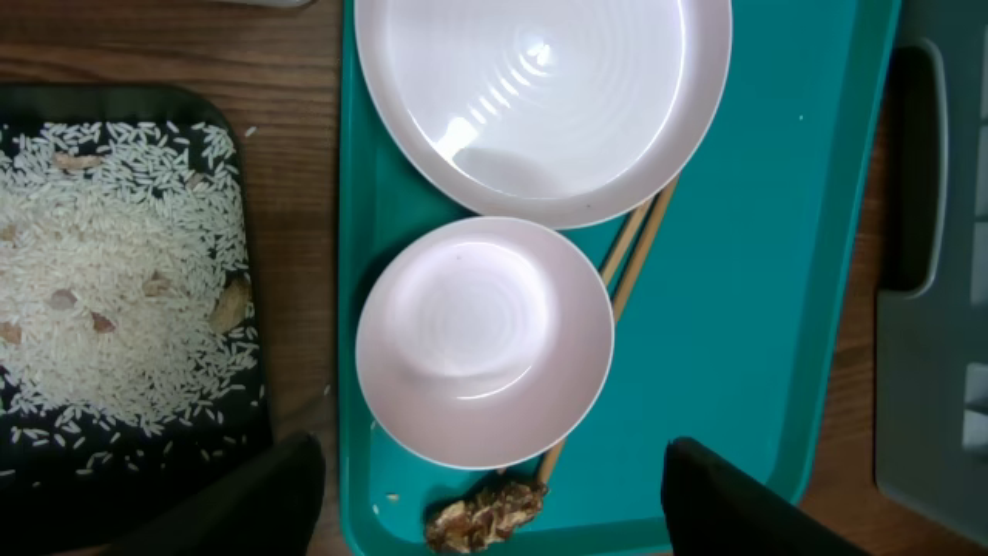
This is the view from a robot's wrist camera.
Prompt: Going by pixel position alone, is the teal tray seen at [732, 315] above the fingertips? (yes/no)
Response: yes

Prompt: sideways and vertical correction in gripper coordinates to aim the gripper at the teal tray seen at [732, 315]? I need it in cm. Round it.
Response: 15 centimeters right, then 9 centimeters down

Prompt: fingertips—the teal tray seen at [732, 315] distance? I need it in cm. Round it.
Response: approx. 26 centimeters

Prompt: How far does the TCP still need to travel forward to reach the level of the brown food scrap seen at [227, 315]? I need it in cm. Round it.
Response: approx. 14 centimeters

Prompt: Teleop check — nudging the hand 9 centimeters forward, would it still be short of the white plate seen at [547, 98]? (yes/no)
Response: yes

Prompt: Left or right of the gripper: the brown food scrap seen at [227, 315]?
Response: left

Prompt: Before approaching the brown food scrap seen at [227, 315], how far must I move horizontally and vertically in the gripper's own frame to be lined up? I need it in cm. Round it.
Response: 13 centimeters left, then 5 centimeters down

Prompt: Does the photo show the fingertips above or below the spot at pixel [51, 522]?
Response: above

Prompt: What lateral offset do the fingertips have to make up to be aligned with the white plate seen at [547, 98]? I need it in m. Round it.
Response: 0.03 meters right

